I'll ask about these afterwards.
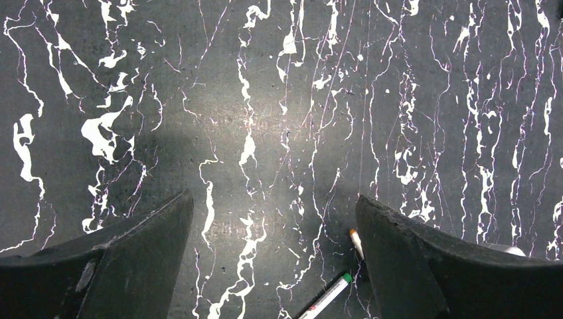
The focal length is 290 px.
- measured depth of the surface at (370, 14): 301 millimetres
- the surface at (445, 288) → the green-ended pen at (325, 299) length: 262 millimetres
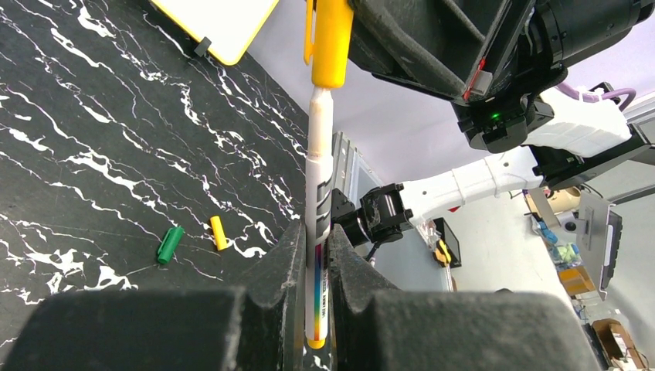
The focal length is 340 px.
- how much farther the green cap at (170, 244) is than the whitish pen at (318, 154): 230 millimetres
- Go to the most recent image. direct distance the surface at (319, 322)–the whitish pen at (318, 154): 78 millimetres
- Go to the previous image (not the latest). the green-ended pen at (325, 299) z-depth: 303 millimetres
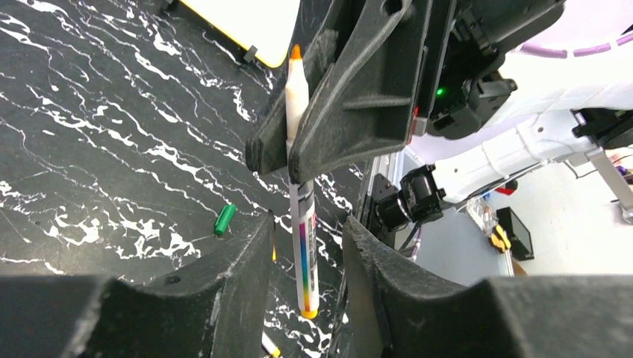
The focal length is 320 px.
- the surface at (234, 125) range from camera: 496 millimetres
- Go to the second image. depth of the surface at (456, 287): 2564 millimetres
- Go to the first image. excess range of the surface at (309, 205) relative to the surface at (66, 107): 71 millimetres
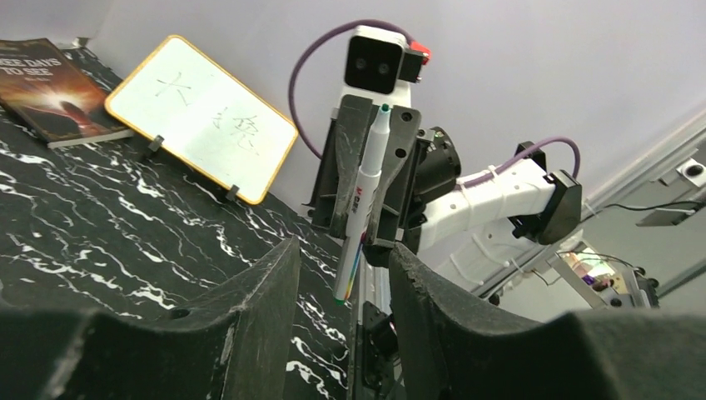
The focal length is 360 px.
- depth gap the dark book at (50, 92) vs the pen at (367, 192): 370 millimetres
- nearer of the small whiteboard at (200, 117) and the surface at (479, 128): The small whiteboard at (200, 117)
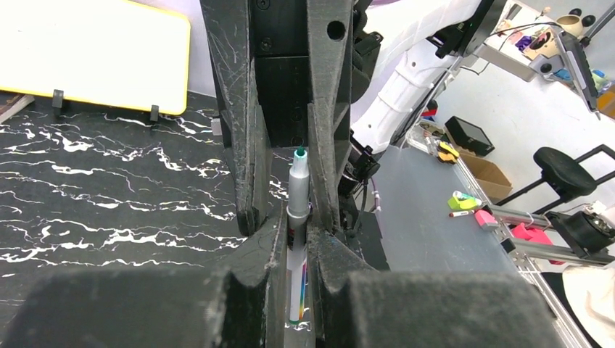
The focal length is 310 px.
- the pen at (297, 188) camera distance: 118 millimetres
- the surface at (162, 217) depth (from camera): 468 millimetres
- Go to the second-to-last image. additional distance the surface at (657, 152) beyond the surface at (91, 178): 260 millimetres
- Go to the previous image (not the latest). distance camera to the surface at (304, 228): 790 millimetres
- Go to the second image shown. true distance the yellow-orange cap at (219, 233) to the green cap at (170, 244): 68 millimetres
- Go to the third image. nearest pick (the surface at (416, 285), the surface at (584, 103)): The surface at (416, 285)
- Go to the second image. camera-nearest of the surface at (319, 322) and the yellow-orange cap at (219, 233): The surface at (319, 322)
